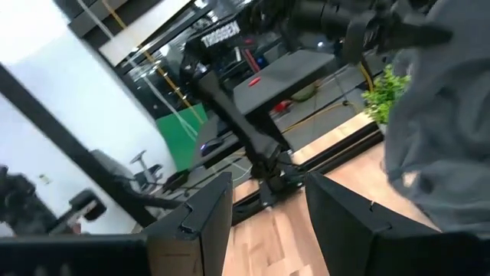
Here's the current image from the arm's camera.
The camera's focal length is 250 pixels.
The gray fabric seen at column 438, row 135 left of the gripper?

no

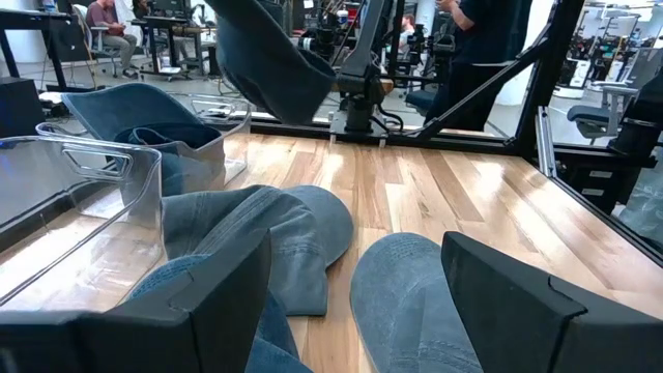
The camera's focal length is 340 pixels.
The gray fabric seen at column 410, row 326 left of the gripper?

no

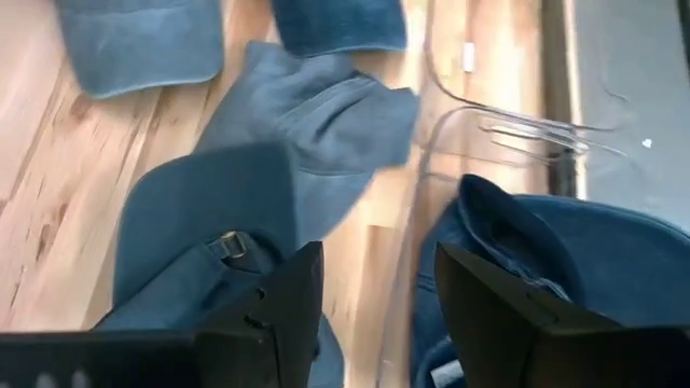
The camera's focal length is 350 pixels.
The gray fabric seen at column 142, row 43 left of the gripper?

yes

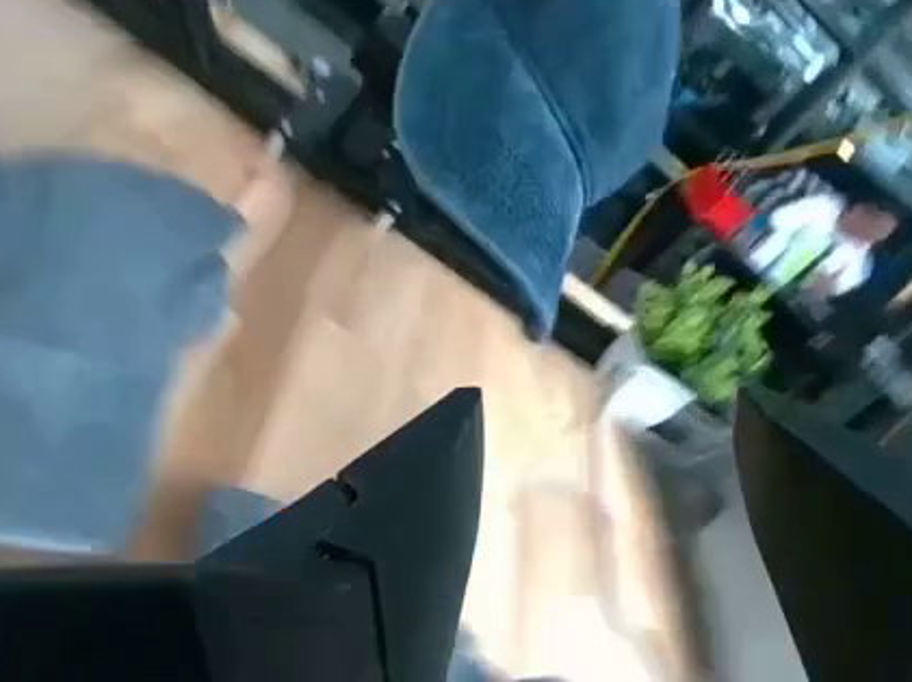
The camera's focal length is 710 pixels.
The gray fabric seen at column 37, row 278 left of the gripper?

yes

